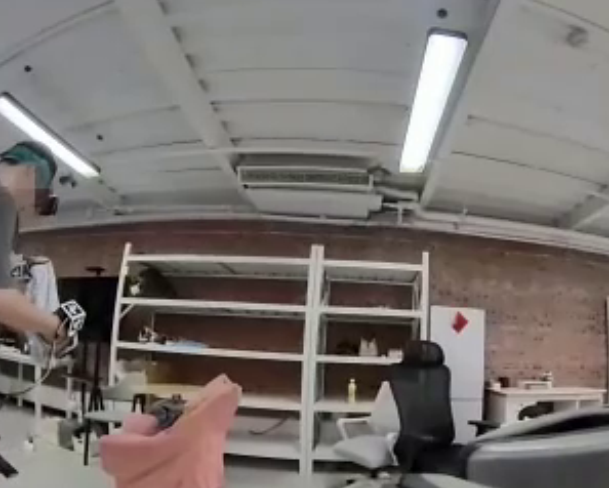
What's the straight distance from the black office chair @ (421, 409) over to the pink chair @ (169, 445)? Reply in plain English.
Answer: Straight-line distance, the black office chair @ (421, 409) to the pink chair @ (169, 445): 1.36m.
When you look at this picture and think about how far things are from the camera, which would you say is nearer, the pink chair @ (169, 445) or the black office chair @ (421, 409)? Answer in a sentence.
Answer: Depth-wise, of the pink chair @ (169, 445) and the black office chair @ (421, 409), the nearer is the pink chair.
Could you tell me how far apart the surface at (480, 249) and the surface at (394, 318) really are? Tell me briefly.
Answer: Straight-line distance, the surface at (480, 249) to the surface at (394, 318): 1.36m.
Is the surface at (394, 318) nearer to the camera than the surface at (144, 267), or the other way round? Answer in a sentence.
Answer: Of the surface at (144, 267) and the surface at (394, 318), nearest the camera position is the surface at (394, 318).
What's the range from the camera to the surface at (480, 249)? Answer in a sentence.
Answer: Looking through the camera, the surface at (480, 249) is about 3.00m away.
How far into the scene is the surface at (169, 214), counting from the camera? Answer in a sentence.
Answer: From the look of it, the surface at (169, 214) is 3.61m from the camera.
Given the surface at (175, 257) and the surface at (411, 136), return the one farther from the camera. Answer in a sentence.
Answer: Between the surface at (175, 257) and the surface at (411, 136), the object deeper in the scene is the surface at (175, 257).
